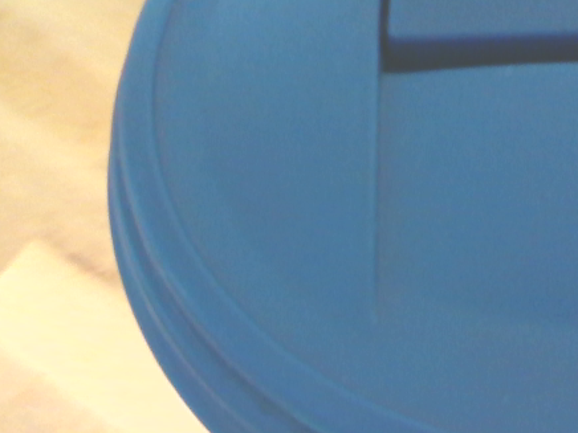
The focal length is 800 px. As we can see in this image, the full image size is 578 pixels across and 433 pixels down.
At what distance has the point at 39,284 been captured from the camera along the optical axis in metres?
0.426

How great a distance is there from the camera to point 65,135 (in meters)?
0.453

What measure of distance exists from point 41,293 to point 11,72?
0.430ft

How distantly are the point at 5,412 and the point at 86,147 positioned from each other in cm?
14.4

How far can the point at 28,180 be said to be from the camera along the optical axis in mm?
445

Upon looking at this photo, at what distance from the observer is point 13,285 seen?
0.426m

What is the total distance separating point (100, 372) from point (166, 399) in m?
0.036

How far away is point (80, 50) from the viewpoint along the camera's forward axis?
0.471 metres

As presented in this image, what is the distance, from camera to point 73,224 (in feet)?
1.432

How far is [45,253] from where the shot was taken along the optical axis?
0.431 metres

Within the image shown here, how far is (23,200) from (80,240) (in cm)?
3.9

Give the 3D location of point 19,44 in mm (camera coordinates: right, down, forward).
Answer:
(-153, -98, 473)

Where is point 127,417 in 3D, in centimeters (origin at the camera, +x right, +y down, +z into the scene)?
(-7.9, 10.0, 40.4)

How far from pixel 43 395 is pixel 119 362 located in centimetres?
4.0

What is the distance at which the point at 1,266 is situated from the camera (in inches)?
16.91

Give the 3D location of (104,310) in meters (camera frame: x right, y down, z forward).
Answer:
(-0.095, 0.049, 0.421)

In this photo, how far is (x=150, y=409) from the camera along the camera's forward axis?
0.406 metres
